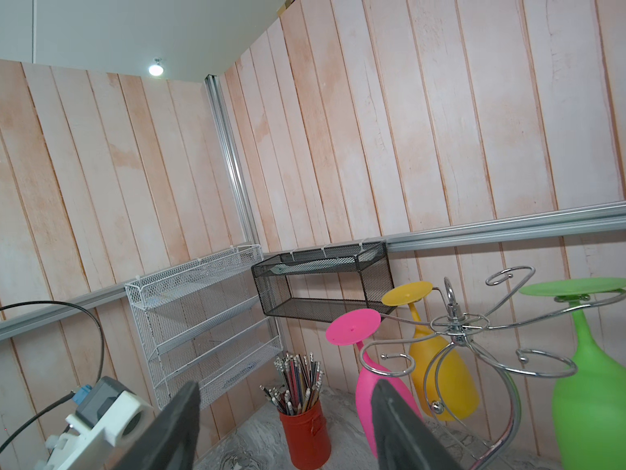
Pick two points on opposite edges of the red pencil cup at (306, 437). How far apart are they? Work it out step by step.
True span: about 8.4 cm
Edges: (287, 443), (327, 432)
Apparent span = sqrt((327 - 287)^2 + (443 - 432)^2) = 41 px
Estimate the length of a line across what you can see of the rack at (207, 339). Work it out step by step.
True span: about 31.2 cm
Edges: (191, 261), (226, 390)
Apparent span = sqrt((226 - 191)^2 + (390 - 261)^2) = 134 px
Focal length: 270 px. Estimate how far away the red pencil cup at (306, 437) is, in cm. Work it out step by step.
Depth = focal length * true span / apparent span = 270 * 8.4 / 41 = 55.3 cm
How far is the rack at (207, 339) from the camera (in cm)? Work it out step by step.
Depth = focal length * true span / apparent span = 270 * 31.2 / 134 = 62.9 cm
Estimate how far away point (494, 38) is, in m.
0.424
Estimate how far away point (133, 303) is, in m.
0.629
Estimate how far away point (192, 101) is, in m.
0.841
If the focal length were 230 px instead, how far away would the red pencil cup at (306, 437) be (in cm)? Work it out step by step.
Depth = focal length * true span / apparent span = 230 * 8.4 / 41 = 47.1 cm
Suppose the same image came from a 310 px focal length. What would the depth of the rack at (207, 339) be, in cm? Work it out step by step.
Depth = focal length * true span / apparent span = 310 * 31.2 / 134 = 72.2 cm
